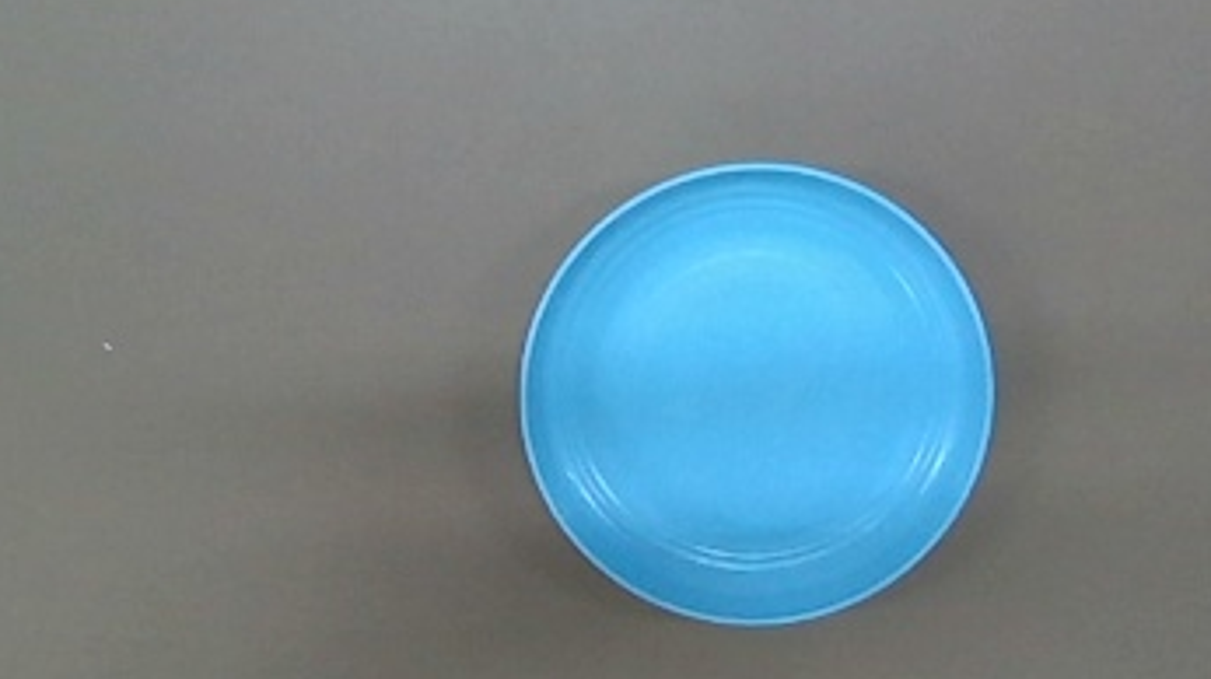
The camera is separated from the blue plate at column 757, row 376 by 583 mm.
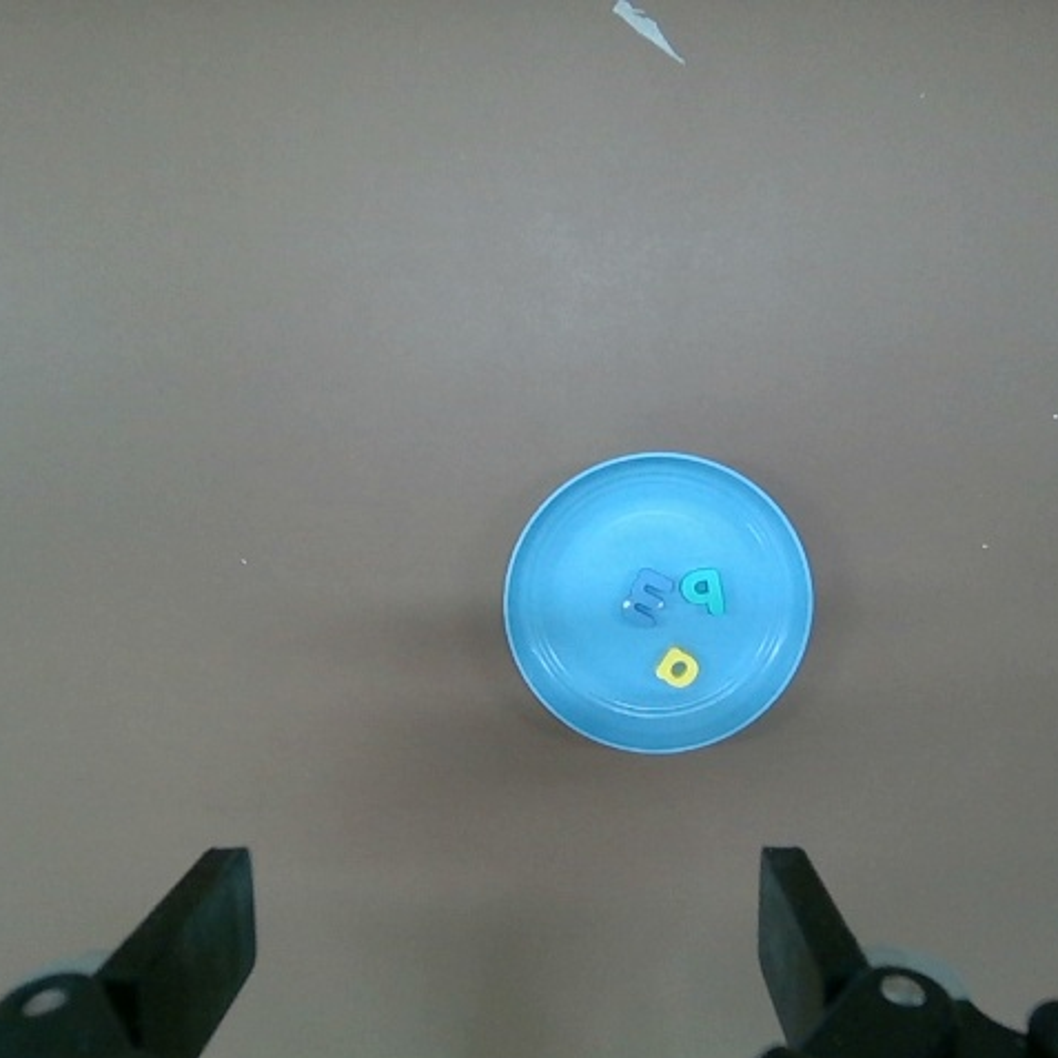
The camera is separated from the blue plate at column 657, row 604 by 566 mm.
